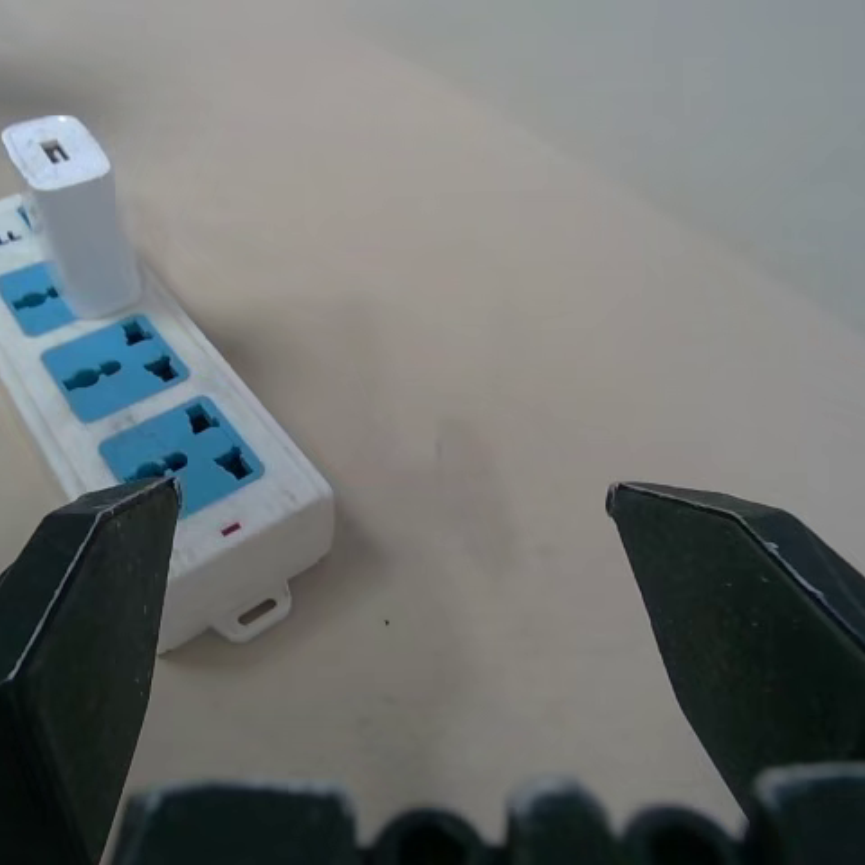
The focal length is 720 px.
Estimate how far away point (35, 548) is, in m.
0.071
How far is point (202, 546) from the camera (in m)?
0.176
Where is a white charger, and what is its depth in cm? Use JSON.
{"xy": [60, 161], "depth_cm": 20.0}
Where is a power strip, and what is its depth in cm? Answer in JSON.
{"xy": [127, 395], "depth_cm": 20.4}
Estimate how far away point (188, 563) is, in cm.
17.3
